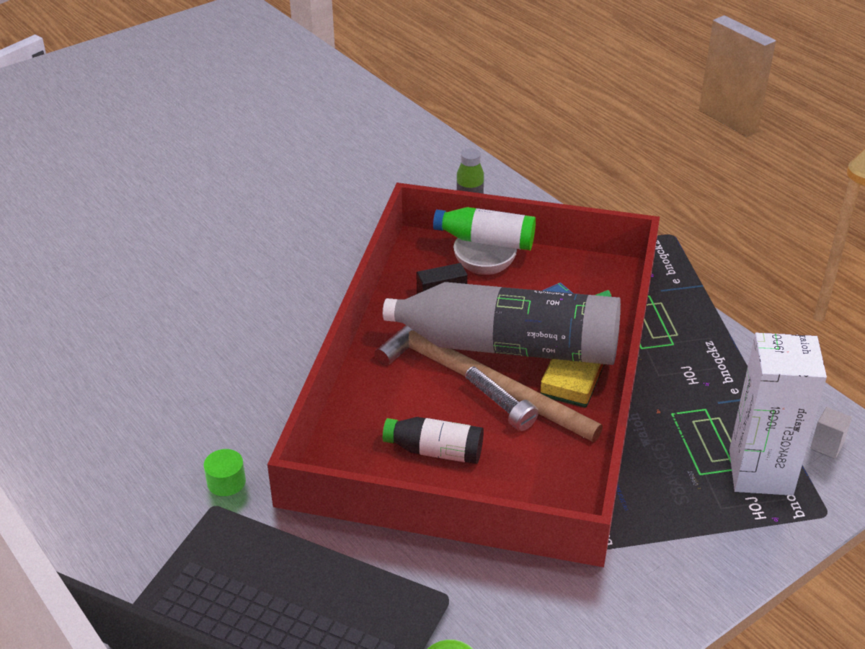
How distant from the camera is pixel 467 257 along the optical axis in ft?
6.009

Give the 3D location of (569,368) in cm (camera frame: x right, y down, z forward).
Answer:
(18.1, 5.8, 161.3)

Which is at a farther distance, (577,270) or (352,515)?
(577,270)

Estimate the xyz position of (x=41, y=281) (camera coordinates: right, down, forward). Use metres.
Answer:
(-0.578, -0.063, 1.807)

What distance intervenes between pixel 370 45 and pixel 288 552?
3.158 m

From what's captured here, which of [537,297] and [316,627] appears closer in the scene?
[316,627]

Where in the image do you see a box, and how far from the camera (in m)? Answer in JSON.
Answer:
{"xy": [776, 412], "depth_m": 1.397}

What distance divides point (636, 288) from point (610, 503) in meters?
0.491

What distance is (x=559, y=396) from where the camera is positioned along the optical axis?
1.598 m

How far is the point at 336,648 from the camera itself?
130.7 cm

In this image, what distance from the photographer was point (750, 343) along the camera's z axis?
5.563ft

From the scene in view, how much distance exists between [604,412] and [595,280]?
274 millimetres

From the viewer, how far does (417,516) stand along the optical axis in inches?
55.95

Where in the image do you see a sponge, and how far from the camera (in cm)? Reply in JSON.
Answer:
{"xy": [571, 381], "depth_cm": 159.3}

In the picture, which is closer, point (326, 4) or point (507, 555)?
point (507, 555)

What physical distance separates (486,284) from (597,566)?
1.725ft

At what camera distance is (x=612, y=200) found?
357.4 cm

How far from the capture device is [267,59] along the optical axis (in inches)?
91.27

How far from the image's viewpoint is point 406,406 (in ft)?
5.247
